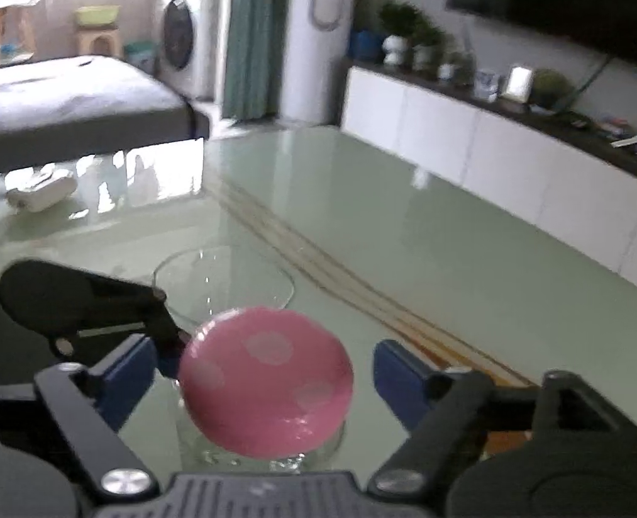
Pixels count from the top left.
Locate a pink cap with one point.
Answer: x=266, y=382
Does the spot at x=518, y=123 appear closer to the camera than the spot at x=463, y=299 in this picture? Return a boolean.
Answer: false
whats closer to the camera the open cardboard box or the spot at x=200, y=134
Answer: no open cardboard box visible
